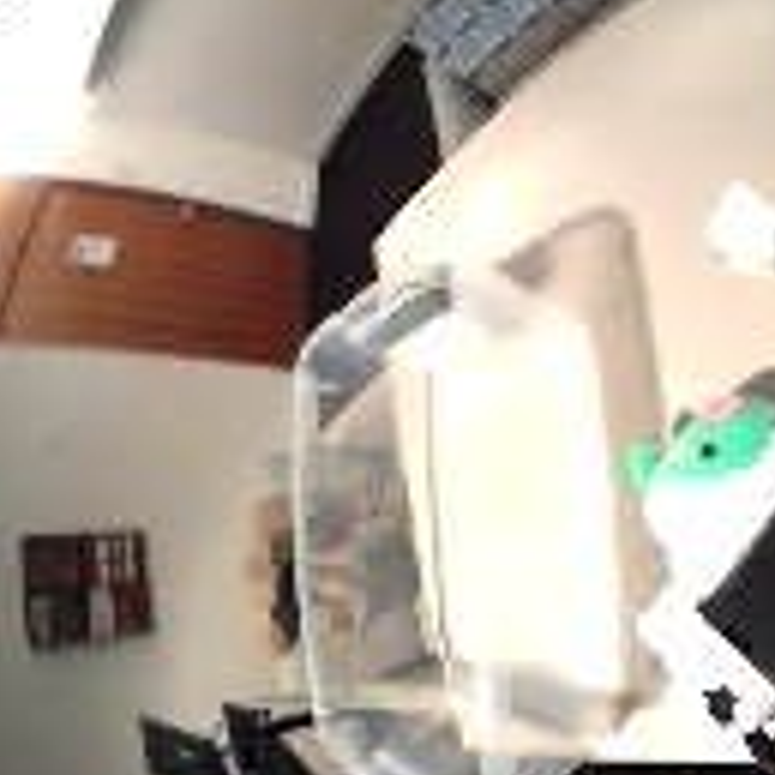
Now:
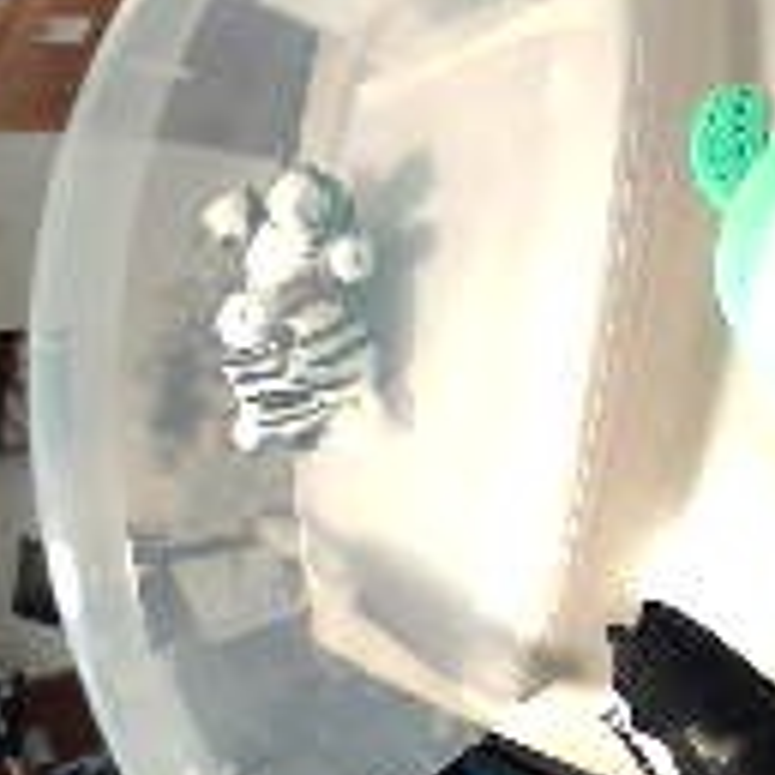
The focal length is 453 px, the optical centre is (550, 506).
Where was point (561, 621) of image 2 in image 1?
[626, 676]
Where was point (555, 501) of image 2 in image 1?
[610, 613]
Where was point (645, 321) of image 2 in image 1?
[632, 521]
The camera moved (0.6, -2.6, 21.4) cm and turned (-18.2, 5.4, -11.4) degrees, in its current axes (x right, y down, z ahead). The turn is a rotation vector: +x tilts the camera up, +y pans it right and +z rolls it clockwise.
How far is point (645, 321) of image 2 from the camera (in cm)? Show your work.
Match in image 1: (632, 521)
Lens distortion: too large to triangulate
Depth by eye ≈ 17.2 cm
